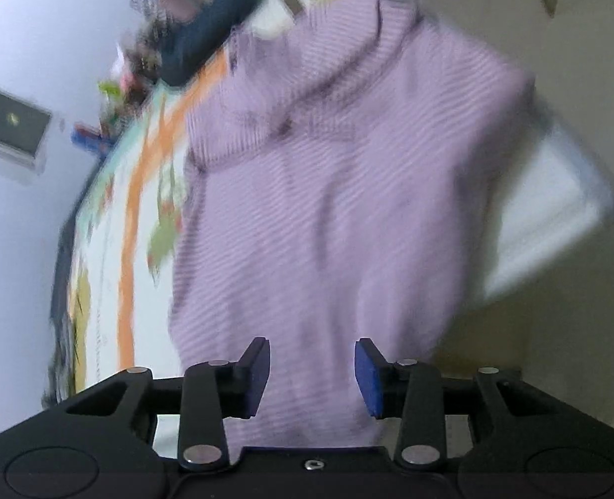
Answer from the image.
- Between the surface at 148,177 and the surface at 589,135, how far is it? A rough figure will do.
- 118 cm
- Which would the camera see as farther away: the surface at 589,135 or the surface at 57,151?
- the surface at 57,151
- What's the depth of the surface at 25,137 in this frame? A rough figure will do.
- 174 cm
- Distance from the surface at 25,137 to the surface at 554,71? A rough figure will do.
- 268 cm
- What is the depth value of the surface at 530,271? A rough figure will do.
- 22 cm
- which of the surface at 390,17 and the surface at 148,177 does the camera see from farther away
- the surface at 148,177
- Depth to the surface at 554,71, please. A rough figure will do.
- 94 cm
